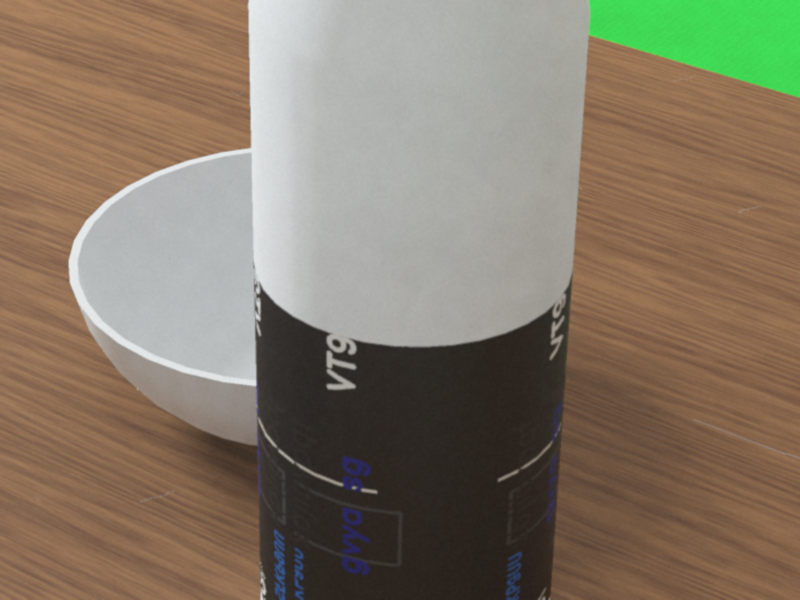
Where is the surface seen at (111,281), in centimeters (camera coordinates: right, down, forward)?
(-10.7, -0.7, 83.8)

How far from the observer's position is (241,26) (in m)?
1.102

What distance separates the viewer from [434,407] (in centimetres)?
60.1

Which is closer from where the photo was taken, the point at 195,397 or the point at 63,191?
the point at 195,397

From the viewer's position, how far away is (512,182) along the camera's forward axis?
1.877ft

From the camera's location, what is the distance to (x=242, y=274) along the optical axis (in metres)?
0.880

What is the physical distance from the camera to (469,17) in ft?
1.802

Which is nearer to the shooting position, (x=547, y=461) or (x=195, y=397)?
(x=547, y=461)

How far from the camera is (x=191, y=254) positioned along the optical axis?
873 millimetres

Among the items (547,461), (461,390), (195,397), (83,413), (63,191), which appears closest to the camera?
(461,390)

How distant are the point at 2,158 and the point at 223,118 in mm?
102

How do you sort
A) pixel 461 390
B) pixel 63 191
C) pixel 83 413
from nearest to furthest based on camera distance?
pixel 461 390 → pixel 83 413 → pixel 63 191

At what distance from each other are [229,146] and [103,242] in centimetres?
17.2

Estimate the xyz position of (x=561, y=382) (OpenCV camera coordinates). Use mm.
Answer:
(45, 23, 634)

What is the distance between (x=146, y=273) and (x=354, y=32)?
322 millimetres

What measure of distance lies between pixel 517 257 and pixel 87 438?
0.909 ft

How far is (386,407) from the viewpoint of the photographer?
0.602 meters

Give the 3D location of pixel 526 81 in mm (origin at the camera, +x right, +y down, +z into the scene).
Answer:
(31, -54, 559)

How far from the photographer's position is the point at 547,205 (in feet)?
1.923

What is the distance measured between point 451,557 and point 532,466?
3.4cm

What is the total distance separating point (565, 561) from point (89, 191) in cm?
30.7

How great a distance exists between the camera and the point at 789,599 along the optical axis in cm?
74.7
